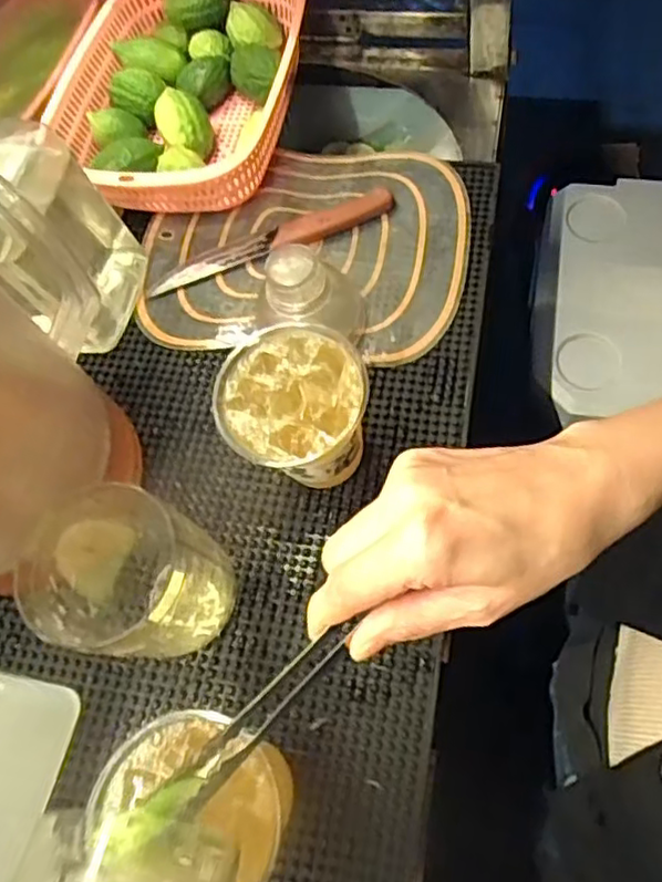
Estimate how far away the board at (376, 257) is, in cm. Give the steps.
Opposite edges: (143, 239), (469, 264)
Physical size ≈ 28.9 cm
Apparent size = √((469 - 143)² + (264 - 239)²) = 327 px
Focal length ≈ 710 px
Depth = focal length · physical size / apparent size = 710 · 28.9 / 327 = 62.7 cm
